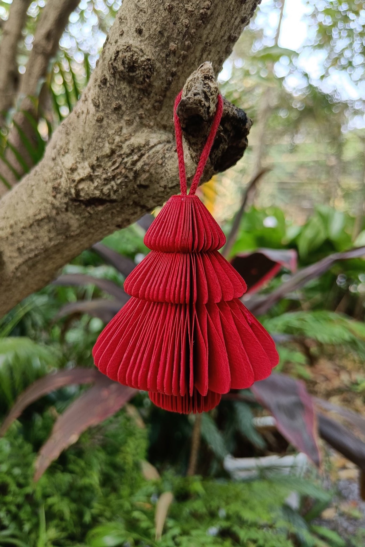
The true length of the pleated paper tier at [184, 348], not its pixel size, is 85 mm.
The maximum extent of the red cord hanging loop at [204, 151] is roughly 49 mm.
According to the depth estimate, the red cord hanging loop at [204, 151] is 217 mm from the camera.
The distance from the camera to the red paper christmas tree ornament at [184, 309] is 226 mm.
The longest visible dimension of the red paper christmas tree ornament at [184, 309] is 151 mm.
